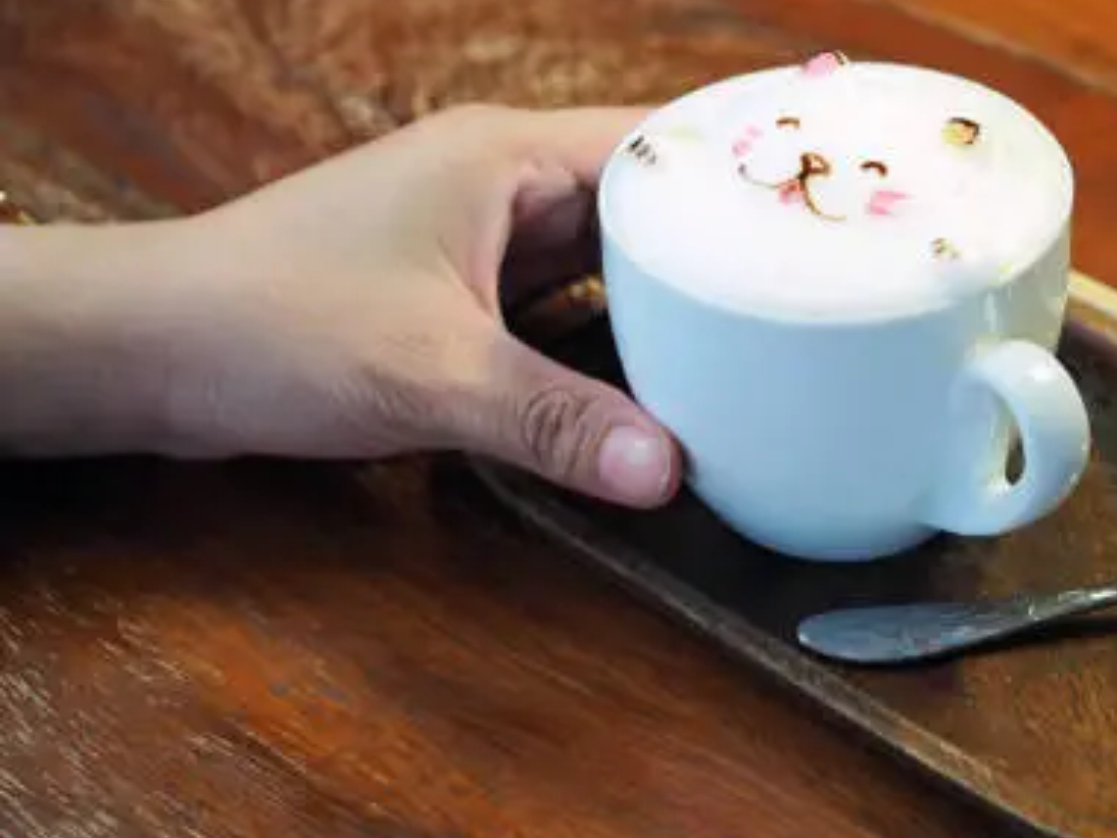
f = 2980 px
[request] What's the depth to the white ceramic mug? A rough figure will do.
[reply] Roughly 55 centimetres from the viewpoint.
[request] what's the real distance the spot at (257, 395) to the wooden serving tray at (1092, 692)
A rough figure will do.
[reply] It's about 19 centimetres.
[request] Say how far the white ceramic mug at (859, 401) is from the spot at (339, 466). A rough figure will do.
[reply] About 15 centimetres apart.
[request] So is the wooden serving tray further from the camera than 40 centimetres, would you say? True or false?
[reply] True
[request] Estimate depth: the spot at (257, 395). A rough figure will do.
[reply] About 63 centimetres from the camera.
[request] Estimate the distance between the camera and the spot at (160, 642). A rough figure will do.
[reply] Looks like 60 centimetres.
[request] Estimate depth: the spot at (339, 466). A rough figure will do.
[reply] Somewhere near 64 centimetres.
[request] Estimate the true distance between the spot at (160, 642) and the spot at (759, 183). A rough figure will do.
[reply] I get 16 centimetres.
